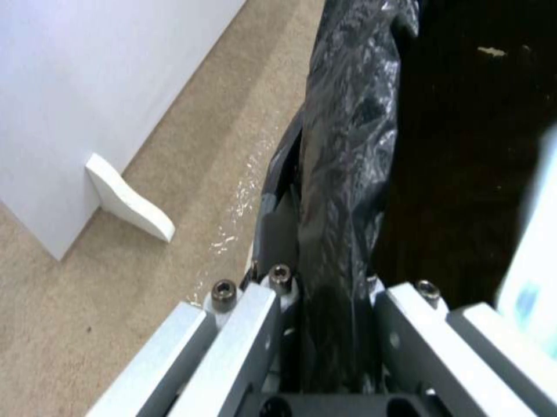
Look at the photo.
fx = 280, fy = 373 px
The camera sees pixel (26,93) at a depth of 34.1 centimeters.
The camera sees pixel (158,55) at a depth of 55.4 centimeters.
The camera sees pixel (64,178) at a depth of 42.7 centimeters.
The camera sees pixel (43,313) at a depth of 45.5 centimeters.
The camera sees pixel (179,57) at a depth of 62.2 centimeters.
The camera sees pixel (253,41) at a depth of 81.4 centimeters.
